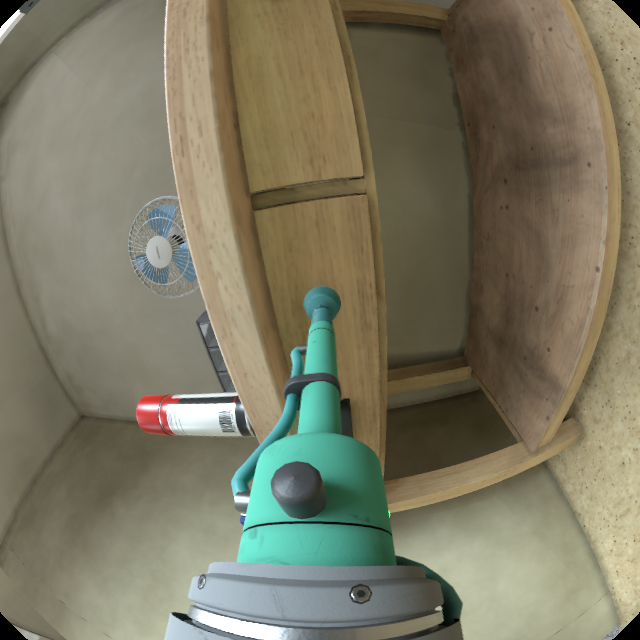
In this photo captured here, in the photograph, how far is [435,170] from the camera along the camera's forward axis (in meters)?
0.703

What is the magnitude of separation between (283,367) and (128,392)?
4.236 ft

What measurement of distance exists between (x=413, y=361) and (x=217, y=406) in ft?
2.867

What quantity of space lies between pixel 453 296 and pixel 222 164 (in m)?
0.924

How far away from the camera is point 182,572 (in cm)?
48.5

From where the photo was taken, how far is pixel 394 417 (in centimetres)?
107.4

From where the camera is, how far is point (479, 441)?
2.765 feet

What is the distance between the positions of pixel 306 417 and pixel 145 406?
35.5 cm

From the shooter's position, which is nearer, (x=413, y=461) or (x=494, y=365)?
(x=494, y=365)

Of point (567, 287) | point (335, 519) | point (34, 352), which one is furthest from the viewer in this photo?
point (34, 352)

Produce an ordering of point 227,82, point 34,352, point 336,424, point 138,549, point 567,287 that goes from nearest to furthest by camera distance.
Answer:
point 336,424 < point 227,82 < point 567,287 < point 138,549 < point 34,352

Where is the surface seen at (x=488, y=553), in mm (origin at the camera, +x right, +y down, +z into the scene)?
(509, 706, 440)

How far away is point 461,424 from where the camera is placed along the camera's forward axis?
0.948 metres

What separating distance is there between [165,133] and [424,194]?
2.978 ft

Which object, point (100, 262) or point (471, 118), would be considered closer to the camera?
point (471, 118)

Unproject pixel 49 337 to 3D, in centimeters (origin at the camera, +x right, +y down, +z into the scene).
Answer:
(-162.2, 10.5, 96.0)

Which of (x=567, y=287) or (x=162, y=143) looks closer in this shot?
(x=567, y=287)

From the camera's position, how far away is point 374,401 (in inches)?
14.22

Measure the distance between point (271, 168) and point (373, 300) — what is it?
0.183 meters

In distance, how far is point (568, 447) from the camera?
0.498m

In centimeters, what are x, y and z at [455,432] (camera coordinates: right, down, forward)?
(56.5, 46.9, 91.9)

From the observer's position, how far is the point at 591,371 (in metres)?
0.466

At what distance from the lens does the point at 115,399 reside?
113.2cm
